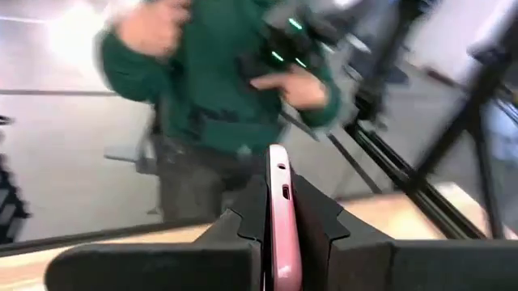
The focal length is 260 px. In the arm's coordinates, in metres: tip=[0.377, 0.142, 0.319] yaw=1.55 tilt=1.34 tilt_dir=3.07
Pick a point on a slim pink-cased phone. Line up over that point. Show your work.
Slim pink-cased phone: at (280, 217)
Where the gripper would land: (283, 189)
Offset right in the picture: about -0.005 m
Offset up in the picture: about -0.025 m
Picture right, in the arm's axes = (cos(yaw), sin(yaw)) = (cos(1.55), sin(1.55)) = (0.021, 1.000)
Picture up, in the arm's axes = (-sin(yaw), cos(yaw)) = (-1.000, 0.021)
Move = offset right * picture right + offset up * picture up = -0.005 * (0.021, 1.000) + (-0.025) * (-1.000, 0.021) = (0.025, -0.006) m
Target = tip + move = (0.377, 0.142) + (0.025, -0.006) = (0.402, 0.136) m
Distance to move = sqrt(0.025^2 + (-0.006)^2) = 0.026 m
Lined up to begin with (within 0.02 m)? 0.026 >= 0.02, so no
